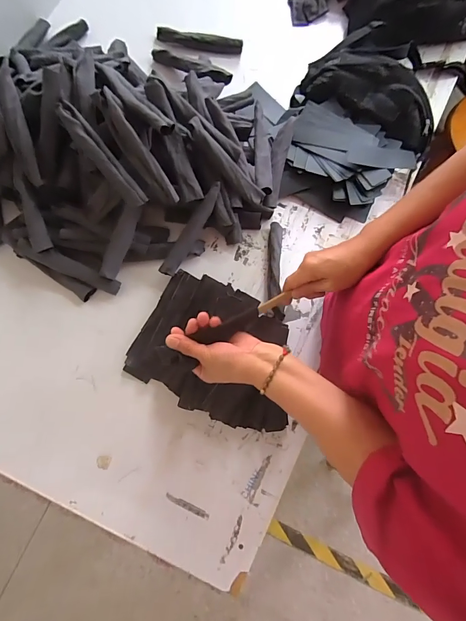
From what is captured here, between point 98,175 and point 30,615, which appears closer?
point 98,175

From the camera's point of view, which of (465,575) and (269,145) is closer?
(465,575)

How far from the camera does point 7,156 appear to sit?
598 mm

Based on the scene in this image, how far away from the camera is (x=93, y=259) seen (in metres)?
0.659

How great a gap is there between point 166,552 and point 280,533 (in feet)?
3.028

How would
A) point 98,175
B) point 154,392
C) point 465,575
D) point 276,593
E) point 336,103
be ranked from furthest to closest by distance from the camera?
point 276,593 > point 336,103 > point 154,392 > point 98,175 > point 465,575

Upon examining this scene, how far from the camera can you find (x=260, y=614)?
1.241 m

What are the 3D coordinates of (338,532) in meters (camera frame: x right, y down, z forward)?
(0.401, 0.839, 1.319)

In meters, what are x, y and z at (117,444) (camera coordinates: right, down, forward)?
(-0.203, 0.234, 0.612)

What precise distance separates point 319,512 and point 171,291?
1.143m

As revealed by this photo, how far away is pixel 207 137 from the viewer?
0.578 metres

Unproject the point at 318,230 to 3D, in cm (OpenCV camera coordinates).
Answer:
(17.1, -16.0, 70.0)

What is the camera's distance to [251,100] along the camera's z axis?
27.71 inches

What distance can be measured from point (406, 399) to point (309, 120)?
24.11 inches

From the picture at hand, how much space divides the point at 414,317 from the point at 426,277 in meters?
0.037

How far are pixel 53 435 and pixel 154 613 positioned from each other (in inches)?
47.68

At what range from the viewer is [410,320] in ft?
0.961

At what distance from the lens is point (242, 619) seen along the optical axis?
4.067 ft

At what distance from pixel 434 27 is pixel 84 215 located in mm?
837

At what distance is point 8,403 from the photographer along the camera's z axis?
2.031 feet

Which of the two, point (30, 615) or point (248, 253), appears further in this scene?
point (30, 615)

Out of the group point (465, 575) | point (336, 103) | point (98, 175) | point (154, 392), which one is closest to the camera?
point (465, 575)

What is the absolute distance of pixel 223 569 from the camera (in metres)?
0.580
